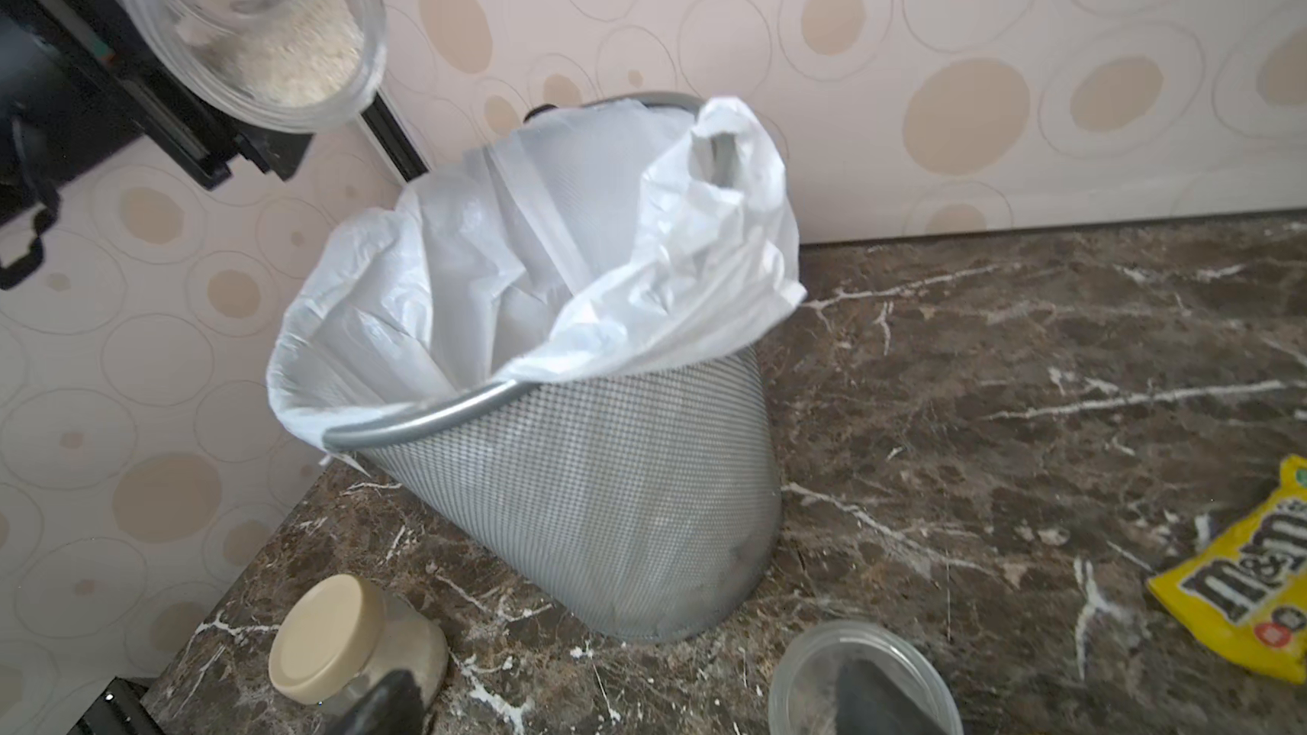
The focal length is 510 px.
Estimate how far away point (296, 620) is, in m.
0.390
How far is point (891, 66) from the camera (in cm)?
49.7
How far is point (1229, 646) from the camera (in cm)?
26.8
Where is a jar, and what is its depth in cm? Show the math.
Location: (350, 636)
Edge pixels: (285, 617), (435, 692)
Size in the image = √((435 − 285)² + (692 − 617)²) = 168 px
True size ≈ 12.8 cm
Distance = focal length × true size / size in the image = 510 × 12.8 / 168 = 38.9 cm
